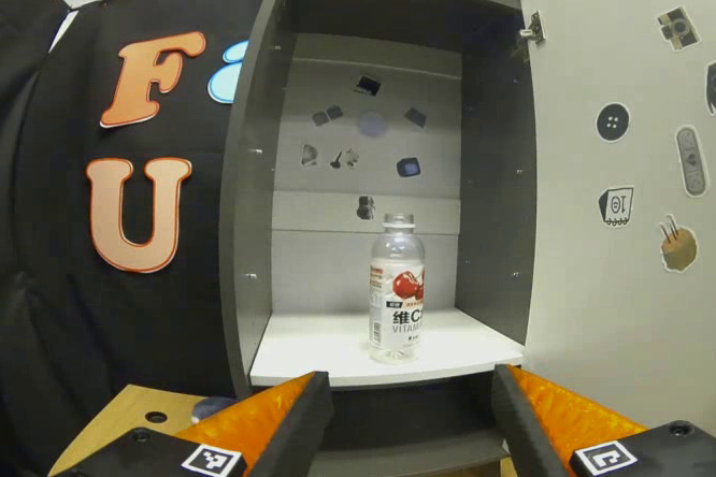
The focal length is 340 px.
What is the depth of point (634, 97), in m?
0.24
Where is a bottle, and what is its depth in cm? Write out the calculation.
Position in the image: (398, 249)
Edges: (370, 287), (422, 288)
Size in the image = √((422 - 370)² + (288 - 287)²) = 52 px
True size ≈ 5.6 cm
Distance = focal length · true size / size in the image = 340 · 5.6 / 52 = 36.6 cm
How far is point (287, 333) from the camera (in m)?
0.45
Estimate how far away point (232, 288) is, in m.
0.27
